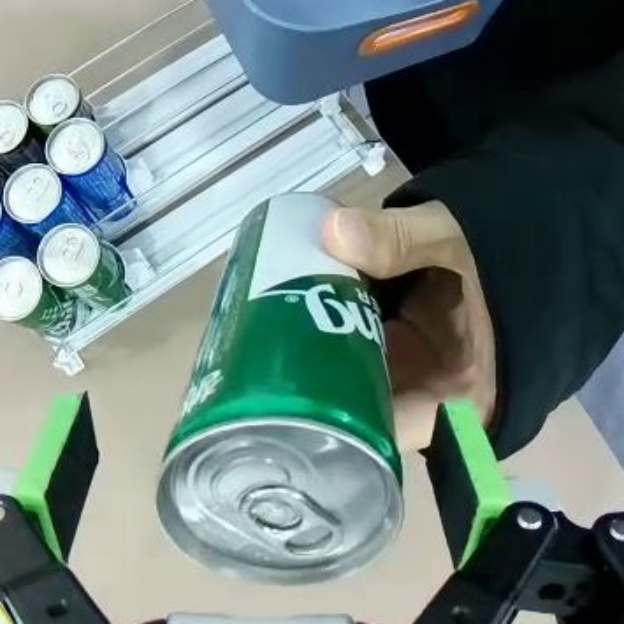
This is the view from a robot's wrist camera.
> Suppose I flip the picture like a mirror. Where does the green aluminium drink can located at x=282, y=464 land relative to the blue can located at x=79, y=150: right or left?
left
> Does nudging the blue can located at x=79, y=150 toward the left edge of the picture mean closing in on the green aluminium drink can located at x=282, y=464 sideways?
no
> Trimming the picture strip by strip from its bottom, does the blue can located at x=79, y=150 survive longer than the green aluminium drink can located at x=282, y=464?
yes
